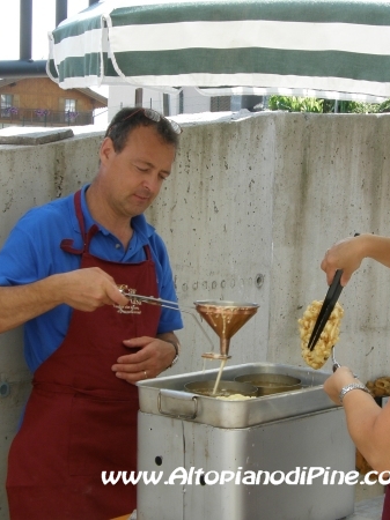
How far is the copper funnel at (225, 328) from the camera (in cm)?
284.2
